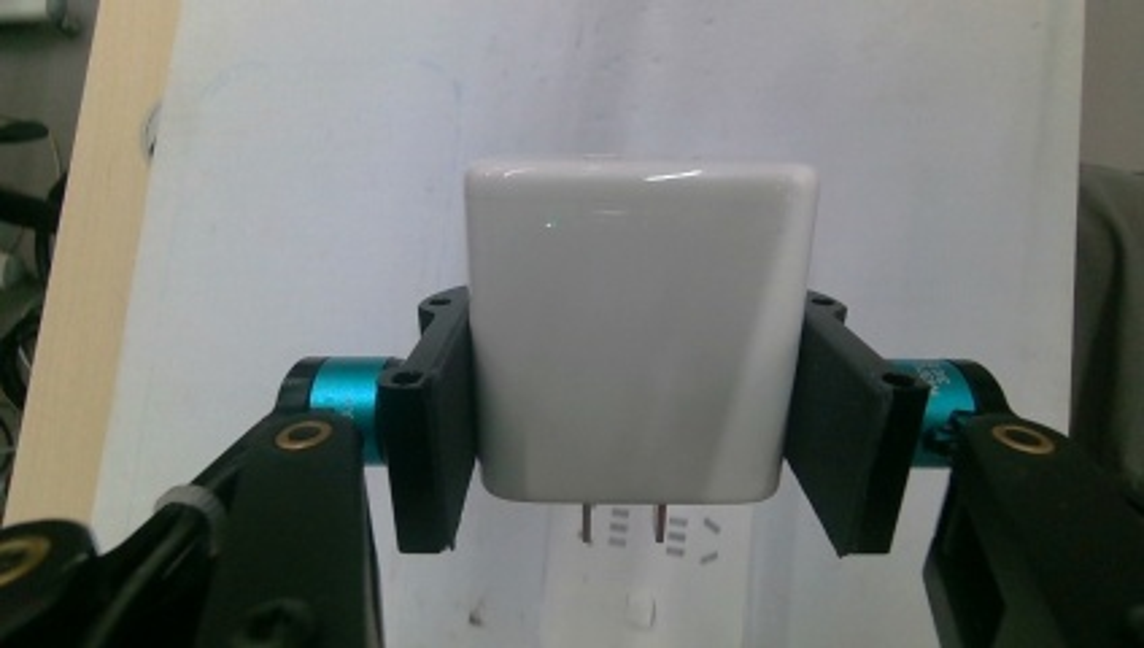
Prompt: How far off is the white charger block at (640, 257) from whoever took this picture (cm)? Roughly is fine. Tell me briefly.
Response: Roughly 8 cm.

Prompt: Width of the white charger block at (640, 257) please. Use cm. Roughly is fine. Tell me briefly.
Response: 5 cm

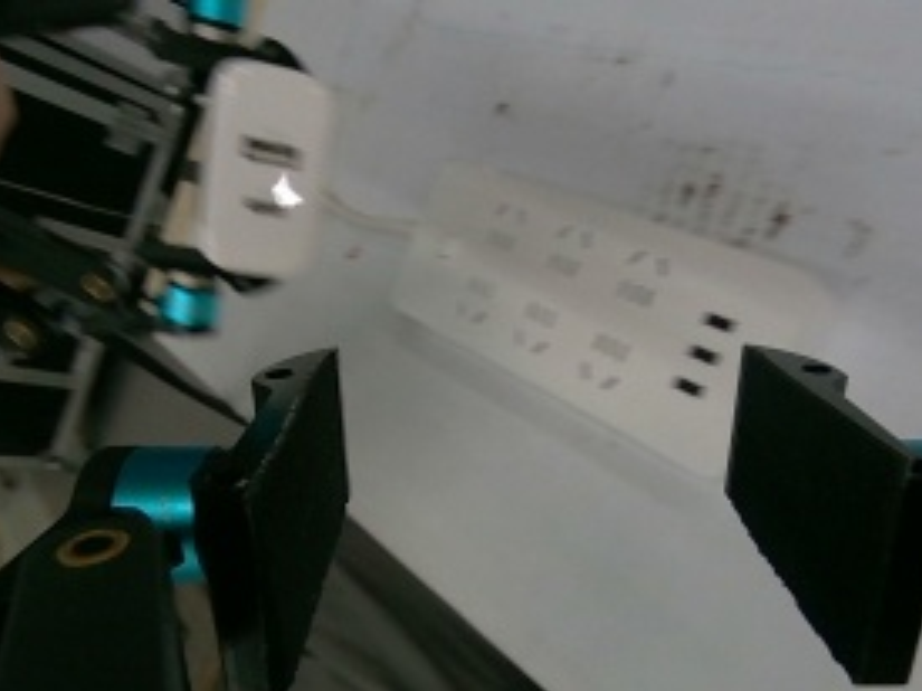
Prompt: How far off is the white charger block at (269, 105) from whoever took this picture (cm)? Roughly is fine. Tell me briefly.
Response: Roughly 18 cm.

